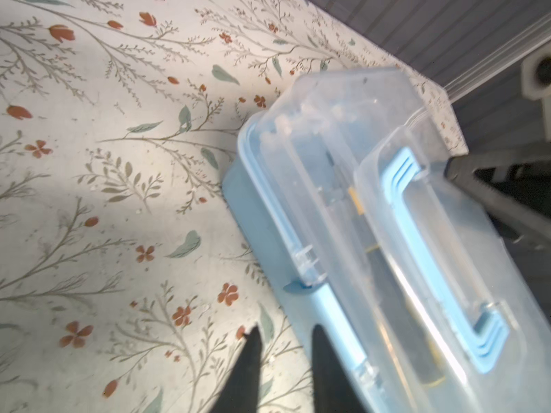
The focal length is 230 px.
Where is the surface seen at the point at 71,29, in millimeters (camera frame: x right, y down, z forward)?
(-165, -134, 195)

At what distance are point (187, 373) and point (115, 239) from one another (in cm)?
10.0

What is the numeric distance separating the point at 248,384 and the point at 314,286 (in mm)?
81

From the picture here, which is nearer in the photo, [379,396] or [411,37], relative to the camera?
[379,396]

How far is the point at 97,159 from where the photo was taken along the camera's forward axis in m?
0.176

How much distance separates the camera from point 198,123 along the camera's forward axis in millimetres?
225

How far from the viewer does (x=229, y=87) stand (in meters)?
0.258

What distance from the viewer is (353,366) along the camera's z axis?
0.441 feet

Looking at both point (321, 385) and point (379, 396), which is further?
point (379, 396)

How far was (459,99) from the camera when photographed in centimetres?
67.2

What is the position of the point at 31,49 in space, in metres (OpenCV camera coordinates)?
(-0.177, -0.107, 0.178)

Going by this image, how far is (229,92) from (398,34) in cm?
49.3

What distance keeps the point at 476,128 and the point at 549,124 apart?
0.598m

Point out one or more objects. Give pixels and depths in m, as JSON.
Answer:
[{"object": "small blue latch", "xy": [339, 328], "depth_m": 0.135}]

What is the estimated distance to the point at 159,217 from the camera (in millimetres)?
184

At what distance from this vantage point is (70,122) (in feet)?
0.575

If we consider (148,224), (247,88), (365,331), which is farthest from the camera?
(247,88)

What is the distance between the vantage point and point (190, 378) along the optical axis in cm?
16.2
